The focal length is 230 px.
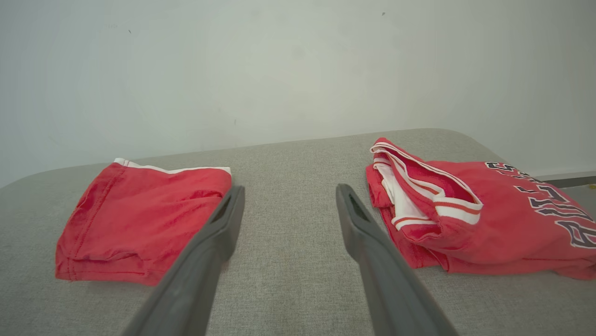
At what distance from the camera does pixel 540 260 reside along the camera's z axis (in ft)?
0.595

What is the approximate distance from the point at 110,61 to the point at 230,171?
0.489 meters

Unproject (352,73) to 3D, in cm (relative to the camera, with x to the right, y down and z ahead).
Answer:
(13.2, -26.8, 54.5)

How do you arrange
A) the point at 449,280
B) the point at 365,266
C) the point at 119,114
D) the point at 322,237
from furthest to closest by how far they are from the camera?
the point at 119,114
the point at 322,237
the point at 449,280
the point at 365,266

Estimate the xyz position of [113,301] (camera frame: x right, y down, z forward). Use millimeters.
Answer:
(-176, 112, 210)

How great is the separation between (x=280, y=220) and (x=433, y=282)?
16.1 centimetres

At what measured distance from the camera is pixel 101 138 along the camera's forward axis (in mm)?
657

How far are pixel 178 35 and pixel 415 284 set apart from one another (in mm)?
653

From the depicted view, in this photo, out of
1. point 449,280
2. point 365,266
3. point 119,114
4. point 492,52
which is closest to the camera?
point 365,266

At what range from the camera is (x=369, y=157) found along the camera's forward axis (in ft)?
1.199

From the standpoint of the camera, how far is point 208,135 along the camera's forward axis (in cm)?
64.3

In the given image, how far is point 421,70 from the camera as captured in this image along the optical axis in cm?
53.6

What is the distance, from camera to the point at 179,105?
598 mm

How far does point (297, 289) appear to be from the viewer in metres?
0.202

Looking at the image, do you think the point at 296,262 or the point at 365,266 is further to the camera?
the point at 296,262

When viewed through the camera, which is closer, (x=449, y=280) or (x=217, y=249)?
(x=217, y=249)

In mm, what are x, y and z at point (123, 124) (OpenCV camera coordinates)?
(-492, -171, 630)

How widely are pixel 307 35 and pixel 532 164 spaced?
770mm

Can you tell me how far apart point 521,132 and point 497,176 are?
0.564 meters

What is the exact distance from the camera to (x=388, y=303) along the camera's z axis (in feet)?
0.197

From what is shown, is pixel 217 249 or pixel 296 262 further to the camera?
pixel 296 262

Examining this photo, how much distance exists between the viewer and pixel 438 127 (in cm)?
61.3

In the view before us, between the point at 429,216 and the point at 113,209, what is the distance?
32.0 cm
